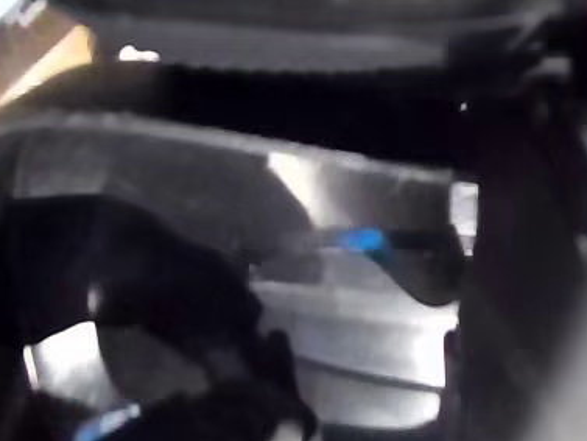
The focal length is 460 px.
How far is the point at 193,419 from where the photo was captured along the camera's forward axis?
0.353 feet

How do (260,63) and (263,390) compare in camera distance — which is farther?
(263,390)

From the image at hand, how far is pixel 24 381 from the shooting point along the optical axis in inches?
5.08

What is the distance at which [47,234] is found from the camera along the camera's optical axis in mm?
122

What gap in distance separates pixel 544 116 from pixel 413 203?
0.222 feet

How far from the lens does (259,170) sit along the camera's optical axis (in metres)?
0.128

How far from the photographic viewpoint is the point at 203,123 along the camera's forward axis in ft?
0.237

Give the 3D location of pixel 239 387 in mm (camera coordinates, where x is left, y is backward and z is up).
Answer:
(12, -116, -40)

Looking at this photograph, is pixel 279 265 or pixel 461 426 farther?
pixel 279 265

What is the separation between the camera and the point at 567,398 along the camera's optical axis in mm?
48

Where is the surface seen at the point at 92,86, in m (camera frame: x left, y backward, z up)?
(0.030, -0.077, 0.021)

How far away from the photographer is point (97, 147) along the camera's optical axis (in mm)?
115

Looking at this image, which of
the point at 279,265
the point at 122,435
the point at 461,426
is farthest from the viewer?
the point at 279,265

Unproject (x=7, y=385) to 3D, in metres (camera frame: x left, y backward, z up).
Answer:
(0.064, -0.121, -0.038)

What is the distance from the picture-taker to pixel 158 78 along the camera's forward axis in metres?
0.077

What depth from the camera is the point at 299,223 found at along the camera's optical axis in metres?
0.136

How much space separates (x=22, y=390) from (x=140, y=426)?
0.125ft

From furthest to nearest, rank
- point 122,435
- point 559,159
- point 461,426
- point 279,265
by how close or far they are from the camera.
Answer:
point 279,265
point 122,435
point 461,426
point 559,159

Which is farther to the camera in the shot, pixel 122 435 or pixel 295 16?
pixel 122 435

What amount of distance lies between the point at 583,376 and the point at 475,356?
1.8cm

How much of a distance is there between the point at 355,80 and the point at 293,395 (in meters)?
0.097

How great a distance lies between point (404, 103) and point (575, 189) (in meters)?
0.041
